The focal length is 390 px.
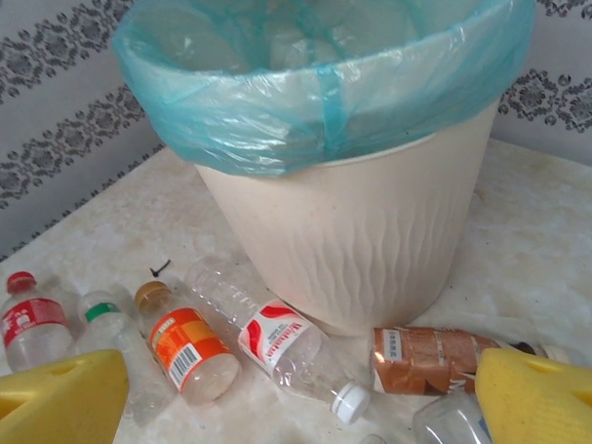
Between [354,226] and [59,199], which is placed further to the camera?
[59,199]

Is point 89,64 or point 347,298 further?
point 89,64

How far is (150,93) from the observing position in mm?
218

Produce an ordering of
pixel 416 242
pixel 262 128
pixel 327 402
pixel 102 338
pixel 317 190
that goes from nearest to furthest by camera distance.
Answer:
pixel 262 128 < pixel 317 190 < pixel 416 242 < pixel 327 402 < pixel 102 338

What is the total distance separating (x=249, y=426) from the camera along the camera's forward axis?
0.36 meters

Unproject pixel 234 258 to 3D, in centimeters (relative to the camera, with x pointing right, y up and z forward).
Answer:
(-7.9, -4.7, 49.7)

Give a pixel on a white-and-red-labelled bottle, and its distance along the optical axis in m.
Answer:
[281, 342], 0.339 m

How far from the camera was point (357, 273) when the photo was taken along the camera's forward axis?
0.30 m

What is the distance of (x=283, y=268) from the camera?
317 mm

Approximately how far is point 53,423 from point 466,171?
258 mm

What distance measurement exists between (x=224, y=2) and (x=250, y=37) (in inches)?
1.34

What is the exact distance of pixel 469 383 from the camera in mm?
307

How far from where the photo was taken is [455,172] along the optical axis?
247 millimetres

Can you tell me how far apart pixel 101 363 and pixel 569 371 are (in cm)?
9.8

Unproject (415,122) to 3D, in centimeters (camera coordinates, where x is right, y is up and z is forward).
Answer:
(5.9, 4.9, 18.7)

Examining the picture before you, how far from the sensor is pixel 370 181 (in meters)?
0.22

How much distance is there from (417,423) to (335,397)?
70mm

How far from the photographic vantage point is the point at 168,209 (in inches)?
23.12

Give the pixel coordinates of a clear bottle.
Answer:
(451, 425)
